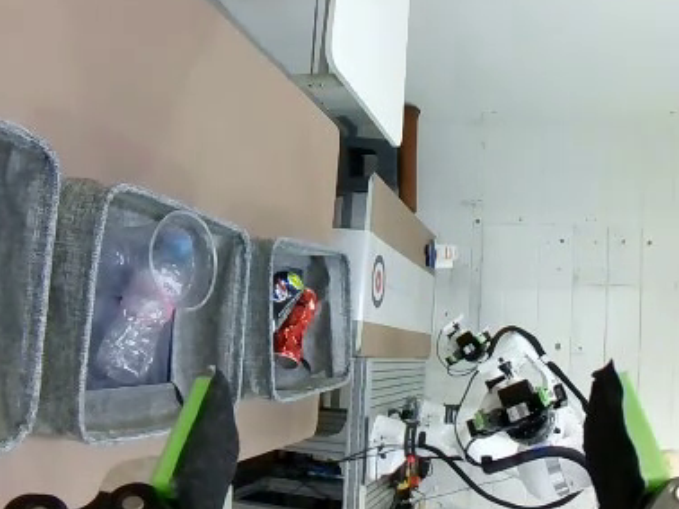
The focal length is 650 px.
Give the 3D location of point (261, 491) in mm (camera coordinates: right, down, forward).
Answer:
(-305, 911, 2391)

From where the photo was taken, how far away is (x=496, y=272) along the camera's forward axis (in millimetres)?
3550

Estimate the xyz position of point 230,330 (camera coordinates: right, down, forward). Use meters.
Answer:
(-0.127, 0.088, 0.753)

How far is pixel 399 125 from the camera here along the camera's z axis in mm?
1731

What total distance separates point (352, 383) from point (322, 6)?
1.162 metres

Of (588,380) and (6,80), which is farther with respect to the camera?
(588,380)

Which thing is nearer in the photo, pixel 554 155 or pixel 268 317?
pixel 268 317

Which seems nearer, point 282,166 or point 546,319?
point 282,166

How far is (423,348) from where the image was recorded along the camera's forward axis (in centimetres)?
282.5

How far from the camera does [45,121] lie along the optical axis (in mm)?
537

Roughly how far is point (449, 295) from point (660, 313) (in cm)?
116.5

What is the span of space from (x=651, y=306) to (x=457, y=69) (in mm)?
1645

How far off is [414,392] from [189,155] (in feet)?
6.734

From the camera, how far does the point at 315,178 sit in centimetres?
115.6

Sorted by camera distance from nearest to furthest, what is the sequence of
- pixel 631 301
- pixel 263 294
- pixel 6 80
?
pixel 6 80
pixel 263 294
pixel 631 301

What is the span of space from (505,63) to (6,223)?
9.625ft

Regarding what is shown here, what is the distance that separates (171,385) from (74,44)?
1.290ft

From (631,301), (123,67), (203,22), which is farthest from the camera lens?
(631,301)

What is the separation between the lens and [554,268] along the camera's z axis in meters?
3.450

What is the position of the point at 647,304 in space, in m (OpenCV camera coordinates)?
(1.659, 0.289, 3.258)

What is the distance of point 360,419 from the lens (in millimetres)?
1993

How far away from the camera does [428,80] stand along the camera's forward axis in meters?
3.355

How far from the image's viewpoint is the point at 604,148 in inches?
135.09
